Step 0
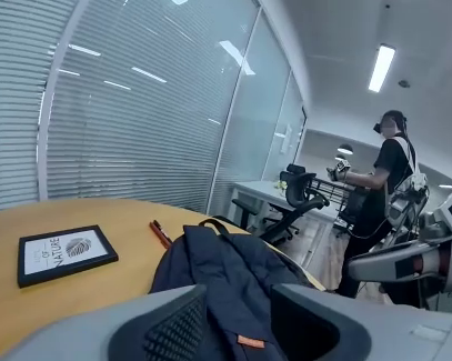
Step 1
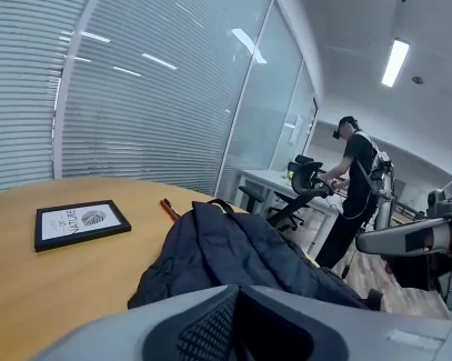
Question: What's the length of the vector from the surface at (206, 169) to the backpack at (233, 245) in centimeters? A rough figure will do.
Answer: Roughly 99cm.

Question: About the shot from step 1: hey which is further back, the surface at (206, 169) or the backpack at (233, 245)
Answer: The surface at (206, 169).

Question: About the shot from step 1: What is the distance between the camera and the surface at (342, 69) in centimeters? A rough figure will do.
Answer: Roughly 270cm.

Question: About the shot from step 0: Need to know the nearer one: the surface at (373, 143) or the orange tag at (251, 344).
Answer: The orange tag at (251, 344).

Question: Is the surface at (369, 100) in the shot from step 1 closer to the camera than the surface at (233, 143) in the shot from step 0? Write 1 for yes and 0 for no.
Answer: 0

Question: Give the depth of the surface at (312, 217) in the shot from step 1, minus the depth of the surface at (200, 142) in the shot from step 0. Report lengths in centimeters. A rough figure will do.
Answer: 209cm.

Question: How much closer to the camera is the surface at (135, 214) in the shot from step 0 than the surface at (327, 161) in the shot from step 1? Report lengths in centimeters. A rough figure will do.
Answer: 333cm.

